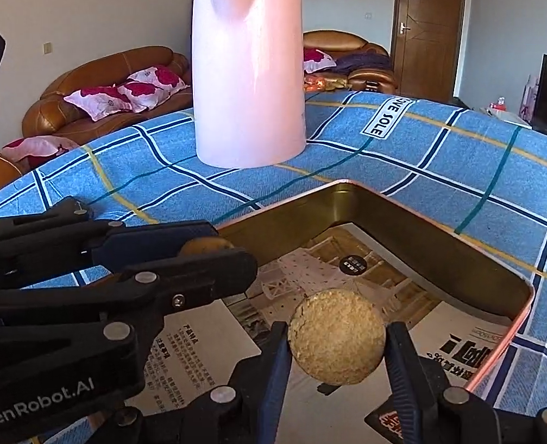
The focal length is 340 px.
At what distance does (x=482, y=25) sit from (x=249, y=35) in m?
3.88

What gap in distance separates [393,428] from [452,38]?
458.8cm

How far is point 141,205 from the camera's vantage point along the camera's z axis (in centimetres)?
31.2

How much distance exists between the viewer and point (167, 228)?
0.14 m

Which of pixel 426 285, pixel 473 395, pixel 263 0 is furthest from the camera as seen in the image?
pixel 263 0

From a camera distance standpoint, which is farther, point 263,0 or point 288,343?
point 263,0

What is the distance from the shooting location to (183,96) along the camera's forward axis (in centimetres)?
259.5

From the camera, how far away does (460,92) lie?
142.55 inches

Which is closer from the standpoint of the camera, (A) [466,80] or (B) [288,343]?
(B) [288,343]

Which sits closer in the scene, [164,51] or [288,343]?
[288,343]

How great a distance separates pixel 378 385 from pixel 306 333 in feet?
0.23

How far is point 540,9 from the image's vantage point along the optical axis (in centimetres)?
147.3

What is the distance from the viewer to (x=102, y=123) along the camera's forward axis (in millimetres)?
1851

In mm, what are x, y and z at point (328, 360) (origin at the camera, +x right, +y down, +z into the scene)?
(17, 46, 103)

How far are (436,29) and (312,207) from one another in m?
4.42

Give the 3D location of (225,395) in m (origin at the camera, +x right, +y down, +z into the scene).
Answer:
(-0.014, 0.044, 0.078)

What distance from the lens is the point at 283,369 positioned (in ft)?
0.33

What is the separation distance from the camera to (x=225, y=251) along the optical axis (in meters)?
0.13

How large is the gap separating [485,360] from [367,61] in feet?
11.90

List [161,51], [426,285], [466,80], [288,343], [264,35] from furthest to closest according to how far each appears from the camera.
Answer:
[466,80]
[161,51]
[264,35]
[426,285]
[288,343]

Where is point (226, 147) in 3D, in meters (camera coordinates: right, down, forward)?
(-0.054, -0.083, 0.365)

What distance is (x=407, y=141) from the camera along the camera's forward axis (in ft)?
1.18

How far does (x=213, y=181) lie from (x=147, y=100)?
92.35 inches
